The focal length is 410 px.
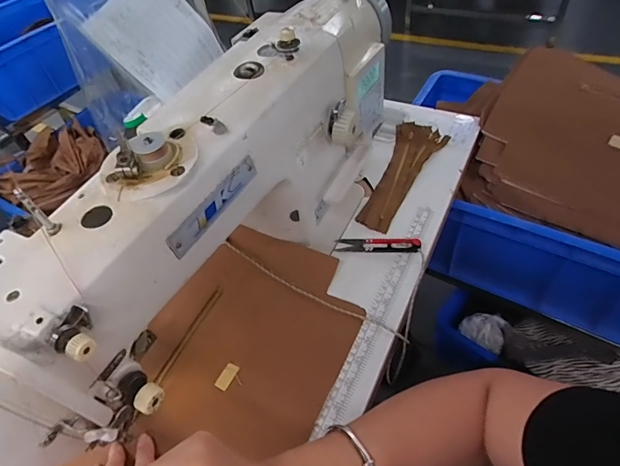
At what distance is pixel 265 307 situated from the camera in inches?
18.58

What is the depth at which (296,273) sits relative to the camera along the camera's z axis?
49.2 centimetres

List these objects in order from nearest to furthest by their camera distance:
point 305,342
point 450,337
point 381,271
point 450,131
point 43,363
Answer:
point 43,363 → point 305,342 → point 381,271 → point 450,131 → point 450,337

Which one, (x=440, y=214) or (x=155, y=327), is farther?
(x=440, y=214)

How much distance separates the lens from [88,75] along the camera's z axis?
1.757 feet

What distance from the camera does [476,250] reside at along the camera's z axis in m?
0.68

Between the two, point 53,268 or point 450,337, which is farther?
point 450,337

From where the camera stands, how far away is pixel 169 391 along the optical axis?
1.373 ft

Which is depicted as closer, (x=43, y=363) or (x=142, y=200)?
(x=43, y=363)

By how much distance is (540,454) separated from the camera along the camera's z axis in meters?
0.33

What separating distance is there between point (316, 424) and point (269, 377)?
0.07 meters

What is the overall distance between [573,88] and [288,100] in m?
0.47

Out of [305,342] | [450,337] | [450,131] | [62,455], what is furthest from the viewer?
[450,337]

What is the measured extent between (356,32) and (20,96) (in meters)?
1.17

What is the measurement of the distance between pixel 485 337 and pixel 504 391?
1.948 ft

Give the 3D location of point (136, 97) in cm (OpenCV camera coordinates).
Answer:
(-25.2, -19.7, 59.4)

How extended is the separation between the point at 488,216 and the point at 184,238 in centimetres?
46.8

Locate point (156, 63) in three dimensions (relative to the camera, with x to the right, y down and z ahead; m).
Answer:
(-0.235, -0.260, 0.628)

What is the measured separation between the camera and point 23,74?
1.18 meters

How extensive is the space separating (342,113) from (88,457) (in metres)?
0.43

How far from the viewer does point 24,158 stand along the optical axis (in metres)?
1.22

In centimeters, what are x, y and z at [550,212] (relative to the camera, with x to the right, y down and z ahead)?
(36.6, -3.2, 62.1)

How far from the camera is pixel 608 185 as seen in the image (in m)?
0.64
